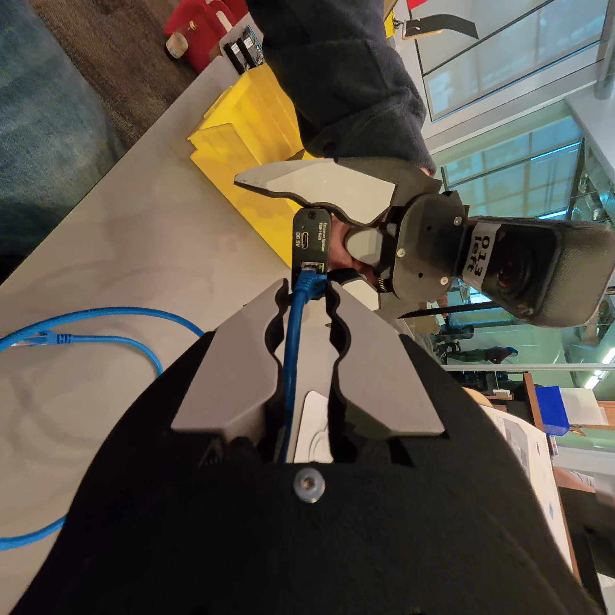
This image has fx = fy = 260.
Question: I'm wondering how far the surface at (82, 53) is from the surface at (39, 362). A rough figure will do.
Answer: 50 in.

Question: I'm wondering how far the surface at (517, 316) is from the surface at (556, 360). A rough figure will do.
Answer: 232 in.

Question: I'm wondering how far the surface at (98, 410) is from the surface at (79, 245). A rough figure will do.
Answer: 6 in.

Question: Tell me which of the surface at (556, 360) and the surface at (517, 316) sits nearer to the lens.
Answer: The surface at (517, 316).

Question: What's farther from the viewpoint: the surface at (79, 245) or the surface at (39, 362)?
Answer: The surface at (79, 245).

